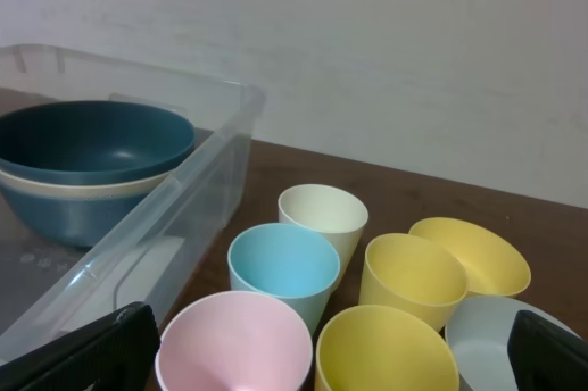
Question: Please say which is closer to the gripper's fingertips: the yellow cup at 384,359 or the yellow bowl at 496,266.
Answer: yellow cup

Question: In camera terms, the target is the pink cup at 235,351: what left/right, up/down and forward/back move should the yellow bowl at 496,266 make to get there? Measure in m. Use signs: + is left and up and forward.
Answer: 0.238, -0.028, -0.156

